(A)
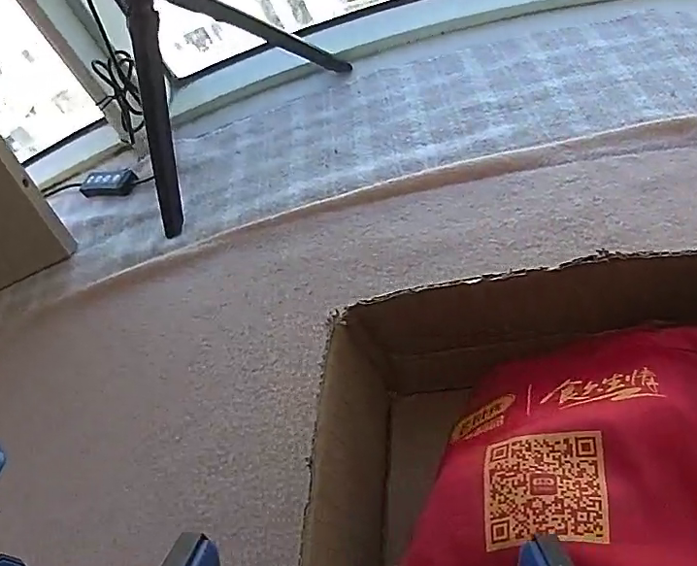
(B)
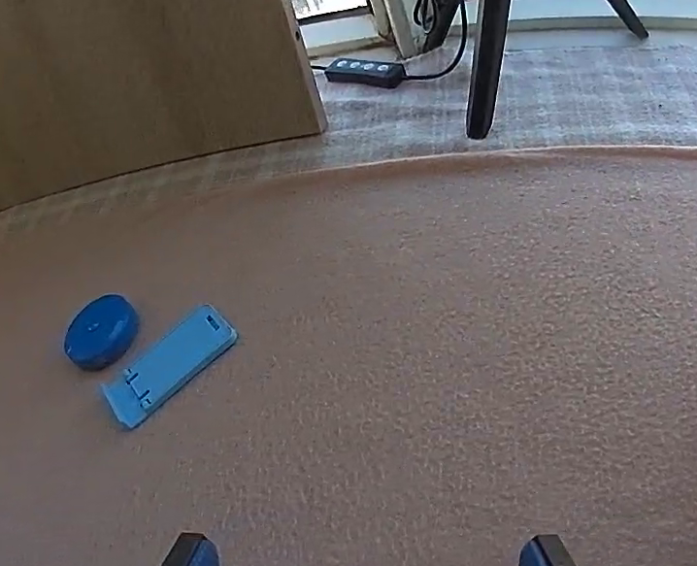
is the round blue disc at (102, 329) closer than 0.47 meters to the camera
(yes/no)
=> yes
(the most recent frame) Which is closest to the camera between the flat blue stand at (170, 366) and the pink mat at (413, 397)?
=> The pink mat, I think.
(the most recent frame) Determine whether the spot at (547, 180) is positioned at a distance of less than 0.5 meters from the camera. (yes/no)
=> yes
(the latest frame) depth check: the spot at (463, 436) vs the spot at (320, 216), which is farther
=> the spot at (320, 216)
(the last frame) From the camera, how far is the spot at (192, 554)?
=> Somewhere near 0.101 meters.
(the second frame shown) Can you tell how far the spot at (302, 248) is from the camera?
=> Roughly 0.347 meters.
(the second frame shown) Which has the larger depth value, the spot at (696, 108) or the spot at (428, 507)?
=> I think the spot at (696, 108).
